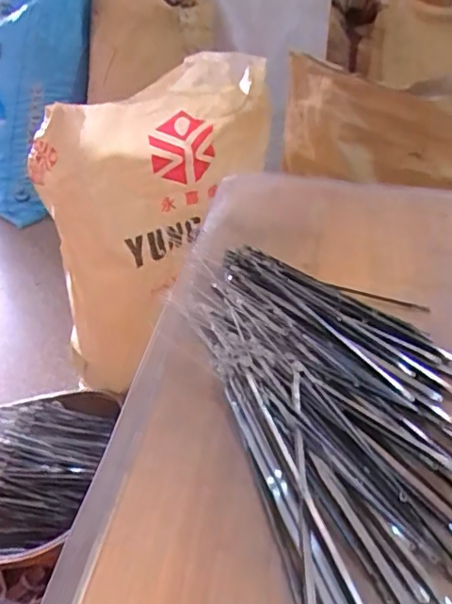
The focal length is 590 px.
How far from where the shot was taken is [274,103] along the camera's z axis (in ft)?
3.371

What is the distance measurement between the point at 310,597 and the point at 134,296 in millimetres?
671

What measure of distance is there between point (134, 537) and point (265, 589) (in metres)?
0.070

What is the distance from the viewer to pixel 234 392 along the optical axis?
361 millimetres

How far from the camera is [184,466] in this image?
13.39 inches

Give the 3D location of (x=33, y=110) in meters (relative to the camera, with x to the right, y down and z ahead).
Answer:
(-0.512, -0.509, 1.559)

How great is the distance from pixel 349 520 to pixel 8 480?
2.365 ft

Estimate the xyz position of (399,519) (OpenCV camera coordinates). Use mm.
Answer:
(88, 110, 303)

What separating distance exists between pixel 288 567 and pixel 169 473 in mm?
85

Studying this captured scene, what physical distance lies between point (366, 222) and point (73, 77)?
1.203 metres

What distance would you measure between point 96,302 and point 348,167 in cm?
46.8

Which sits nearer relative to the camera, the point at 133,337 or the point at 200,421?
the point at 200,421

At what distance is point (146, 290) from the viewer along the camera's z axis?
0.918m

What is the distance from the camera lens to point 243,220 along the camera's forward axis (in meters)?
0.585

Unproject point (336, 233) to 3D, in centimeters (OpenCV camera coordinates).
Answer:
(10.6, -6.6, 56.0)

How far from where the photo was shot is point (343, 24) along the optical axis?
69.80 inches

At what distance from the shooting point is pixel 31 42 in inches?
59.54

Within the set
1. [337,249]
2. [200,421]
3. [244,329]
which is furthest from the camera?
[337,249]

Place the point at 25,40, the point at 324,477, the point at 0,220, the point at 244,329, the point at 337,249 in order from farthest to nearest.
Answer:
the point at 0,220, the point at 25,40, the point at 337,249, the point at 244,329, the point at 324,477

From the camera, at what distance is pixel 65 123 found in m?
0.786

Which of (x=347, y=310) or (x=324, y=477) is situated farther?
(x=347, y=310)

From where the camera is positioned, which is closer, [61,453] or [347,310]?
[347,310]

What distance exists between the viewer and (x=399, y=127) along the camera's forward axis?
0.918 meters
